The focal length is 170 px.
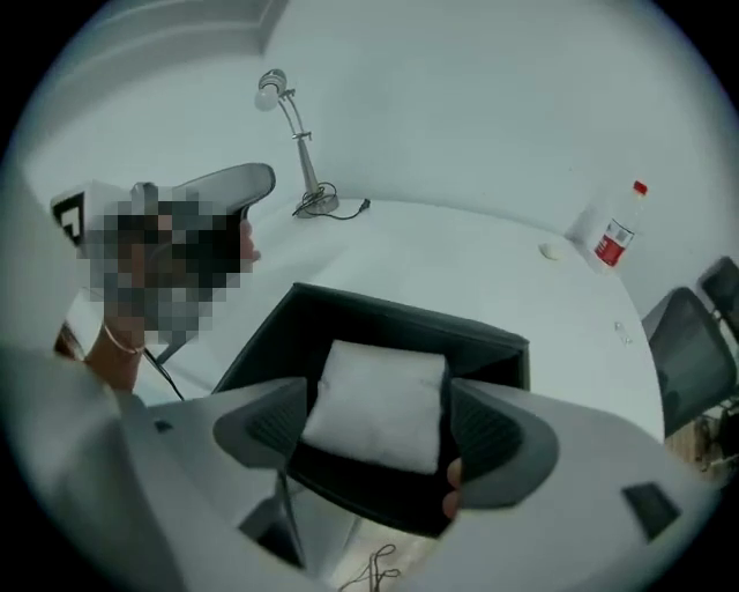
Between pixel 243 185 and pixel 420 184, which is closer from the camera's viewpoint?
pixel 243 185

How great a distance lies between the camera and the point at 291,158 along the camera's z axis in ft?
2.052

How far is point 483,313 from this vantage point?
22.6 centimetres

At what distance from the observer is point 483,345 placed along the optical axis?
0.356ft

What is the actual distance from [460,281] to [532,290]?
13.4cm

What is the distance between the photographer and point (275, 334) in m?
0.138

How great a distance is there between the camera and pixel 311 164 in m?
0.452

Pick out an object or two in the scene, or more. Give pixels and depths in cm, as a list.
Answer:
- black container (405, 315): 12.6 cm

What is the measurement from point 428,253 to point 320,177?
573 mm

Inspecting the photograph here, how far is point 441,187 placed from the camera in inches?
17.37

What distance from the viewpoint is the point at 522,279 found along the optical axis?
0.255m

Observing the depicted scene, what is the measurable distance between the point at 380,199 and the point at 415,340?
56.3cm

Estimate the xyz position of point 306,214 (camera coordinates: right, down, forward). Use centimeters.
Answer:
(-21.7, -25.7, 51.3)

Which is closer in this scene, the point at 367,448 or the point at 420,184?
the point at 367,448

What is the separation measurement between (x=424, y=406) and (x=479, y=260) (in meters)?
0.290

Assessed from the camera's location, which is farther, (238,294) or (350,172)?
(350,172)

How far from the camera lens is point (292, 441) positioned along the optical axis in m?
0.063

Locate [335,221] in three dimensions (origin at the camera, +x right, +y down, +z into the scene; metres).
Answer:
(-0.109, -0.208, 0.471)
